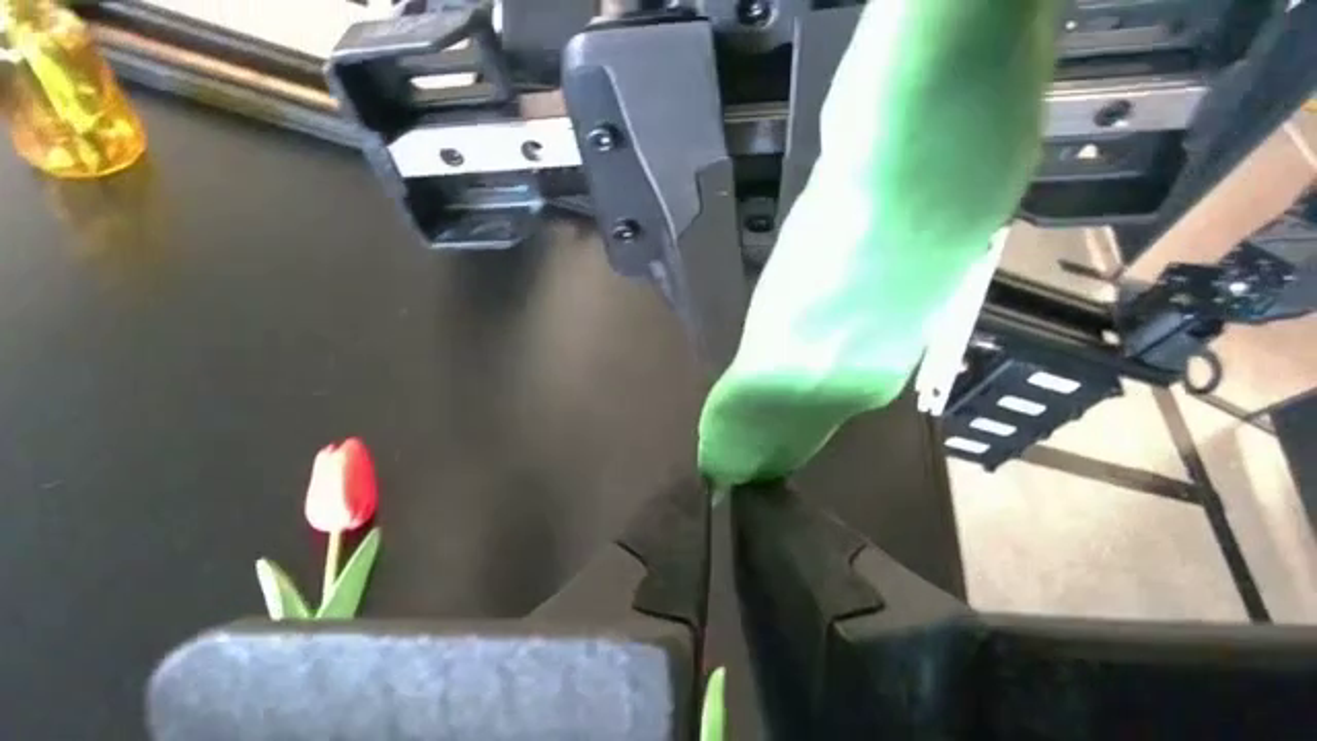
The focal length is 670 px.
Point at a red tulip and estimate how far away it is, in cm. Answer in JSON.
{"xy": [340, 492], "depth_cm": 34.9}
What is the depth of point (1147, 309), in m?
0.623
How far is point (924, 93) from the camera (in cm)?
6.7
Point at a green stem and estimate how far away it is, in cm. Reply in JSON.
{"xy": [336, 536], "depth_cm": 35.4}
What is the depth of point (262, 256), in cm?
44.3
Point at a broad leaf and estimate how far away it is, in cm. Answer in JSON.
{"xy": [340, 604], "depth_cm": 33.6}
